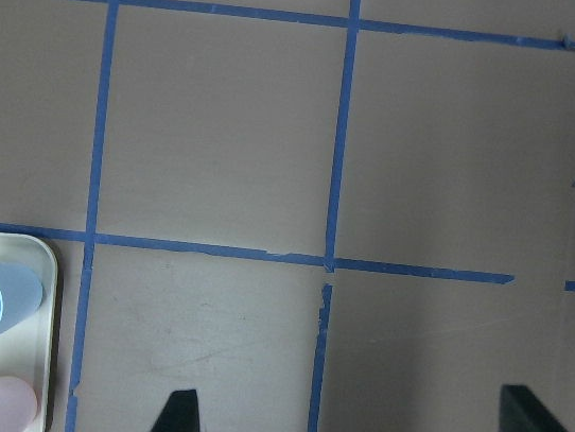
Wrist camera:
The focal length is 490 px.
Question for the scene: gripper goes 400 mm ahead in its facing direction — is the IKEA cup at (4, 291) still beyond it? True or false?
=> False
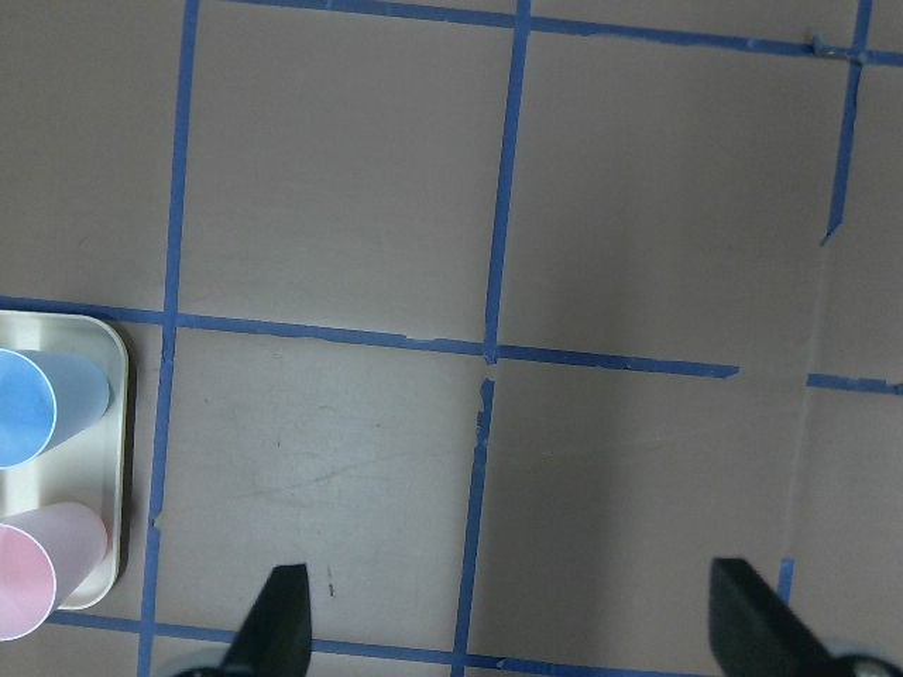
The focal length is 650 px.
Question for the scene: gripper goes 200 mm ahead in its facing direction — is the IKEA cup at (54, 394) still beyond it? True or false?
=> True
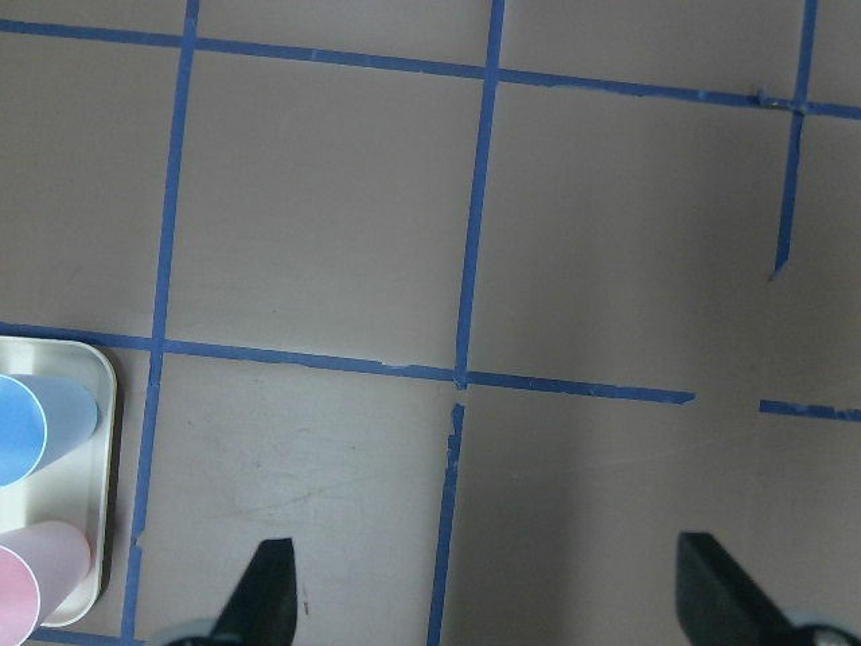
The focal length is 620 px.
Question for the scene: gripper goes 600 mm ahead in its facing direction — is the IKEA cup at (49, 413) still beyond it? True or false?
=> False
